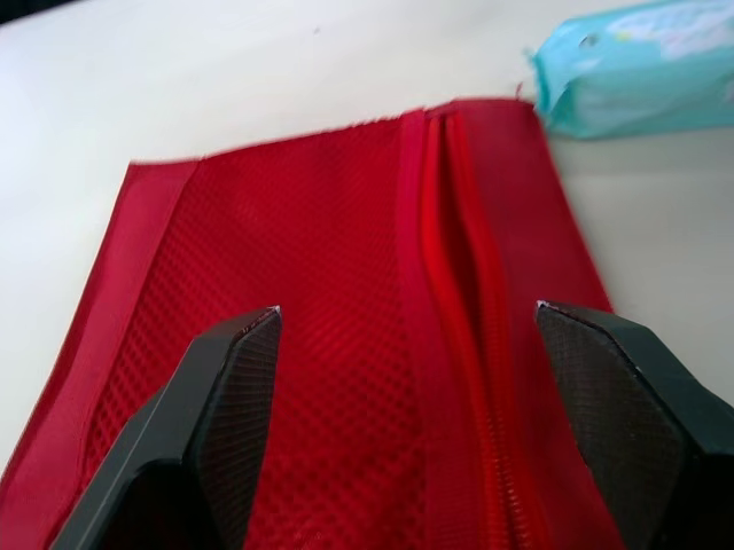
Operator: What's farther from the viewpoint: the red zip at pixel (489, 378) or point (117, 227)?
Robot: Point (117, 227).
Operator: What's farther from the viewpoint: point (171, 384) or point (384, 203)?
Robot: Point (384, 203).
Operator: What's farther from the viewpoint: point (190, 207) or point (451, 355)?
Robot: Point (190, 207).
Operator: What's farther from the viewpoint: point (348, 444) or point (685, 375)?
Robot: Point (348, 444).
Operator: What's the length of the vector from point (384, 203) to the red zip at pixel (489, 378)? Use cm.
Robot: 8.1 centimetres.
